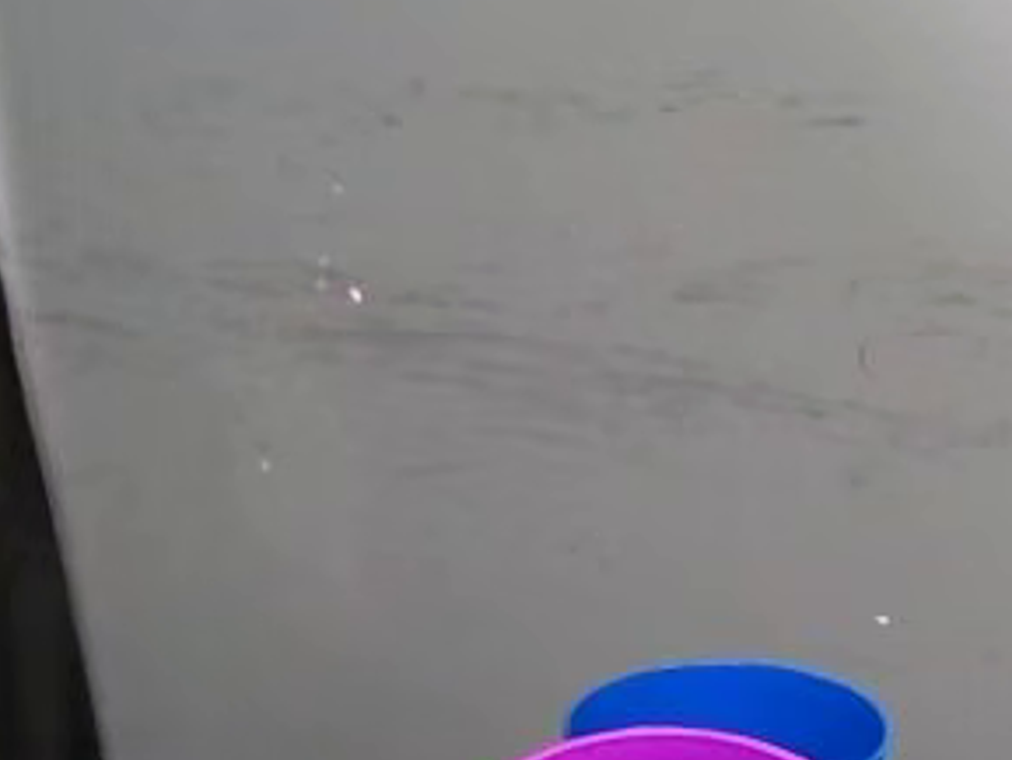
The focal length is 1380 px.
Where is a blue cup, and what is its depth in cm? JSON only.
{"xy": [800, 712], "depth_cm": 29.7}
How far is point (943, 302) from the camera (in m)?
0.62
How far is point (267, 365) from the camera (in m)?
0.85
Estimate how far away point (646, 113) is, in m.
0.67
